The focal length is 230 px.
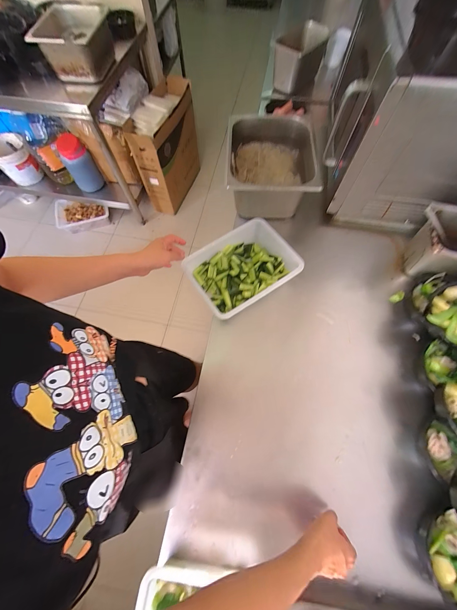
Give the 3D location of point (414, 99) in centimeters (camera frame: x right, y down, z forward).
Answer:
(36.2, -40.1, 45.1)

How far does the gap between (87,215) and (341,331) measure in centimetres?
200.4

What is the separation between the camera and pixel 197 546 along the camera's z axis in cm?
46.3

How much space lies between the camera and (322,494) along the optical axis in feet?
1.595

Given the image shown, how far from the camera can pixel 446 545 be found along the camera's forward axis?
1.378 ft

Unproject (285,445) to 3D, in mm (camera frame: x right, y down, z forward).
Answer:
(127, 313, 514)

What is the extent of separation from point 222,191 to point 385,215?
1.309 metres

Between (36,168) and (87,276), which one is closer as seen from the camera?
(87,276)

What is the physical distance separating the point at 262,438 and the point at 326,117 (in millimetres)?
1271

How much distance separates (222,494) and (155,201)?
72.55 inches

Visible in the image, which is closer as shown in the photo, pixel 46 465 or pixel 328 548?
pixel 46 465

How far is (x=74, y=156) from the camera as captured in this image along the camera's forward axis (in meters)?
1.449

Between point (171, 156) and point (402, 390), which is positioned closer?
point (402, 390)

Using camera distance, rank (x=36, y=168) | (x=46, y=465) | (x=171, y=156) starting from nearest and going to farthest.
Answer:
1. (x=46, y=465)
2. (x=171, y=156)
3. (x=36, y=168)

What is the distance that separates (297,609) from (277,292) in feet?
1.975

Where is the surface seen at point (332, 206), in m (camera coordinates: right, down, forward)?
(0.317, -0.299, 0.706)

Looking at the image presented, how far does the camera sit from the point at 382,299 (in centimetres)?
69.1

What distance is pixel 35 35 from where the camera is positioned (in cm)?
95.1

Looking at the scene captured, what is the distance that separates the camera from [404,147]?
0.530 m

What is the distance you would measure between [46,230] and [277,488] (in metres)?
2.324

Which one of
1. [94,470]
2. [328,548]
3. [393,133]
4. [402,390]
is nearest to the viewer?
[94,470]

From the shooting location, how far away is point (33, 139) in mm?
1494

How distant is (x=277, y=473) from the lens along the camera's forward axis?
1.651 feet
